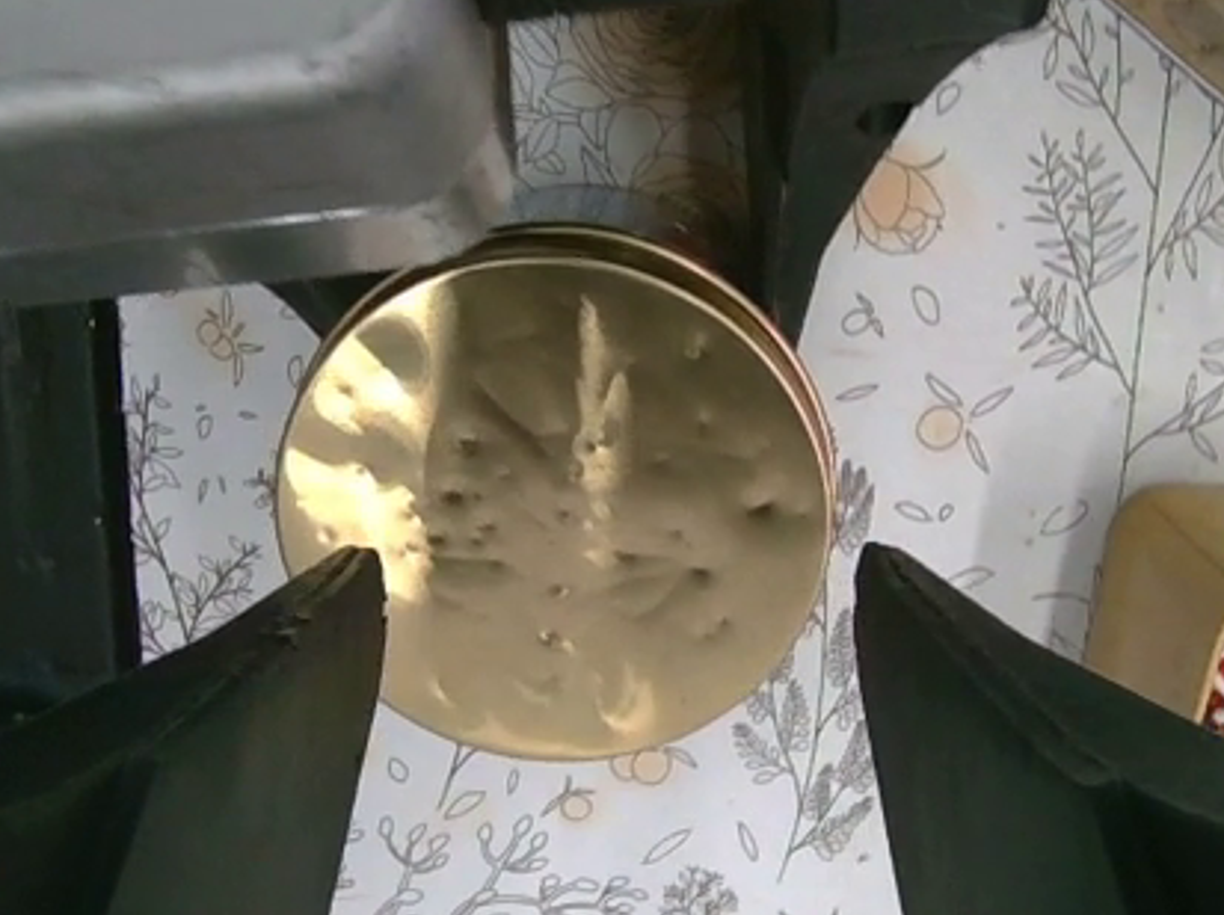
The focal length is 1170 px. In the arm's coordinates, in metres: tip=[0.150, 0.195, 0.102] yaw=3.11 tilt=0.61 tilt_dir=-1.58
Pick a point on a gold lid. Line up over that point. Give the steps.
Gold lid: at (579, 454)
Spot straight below the gripper: (623, 515)
Gap right in the picture ~ -0.006 m
Gap up in the picture ~ 0.010 m
Picture right, in the arm's axes = (cos(yaw), sin(yaw)) = (cos(3.11), sin(3.11)) = (-1.000, 0.032)
Picture up, in the arm's axes = (-sin(yaw), cos(yaw)) = (-0.032, -1.000)
Move = gap right * picture right + gap up * picture up = -0.006 * (-1.000, 0.032) + 0.010 * (-0.032, -1.000) = (0.006, -0.010) m
Target = tip + move = (0.150, 0.195) + (0.006, -0.010) = (0.156, 0.185) m
Length of the move = sqrt(0.006**2 + (-0.010)**2) = 0.012 m
Lined up before moving (within 0.02 m)? 0.012 < 0.02, so yes
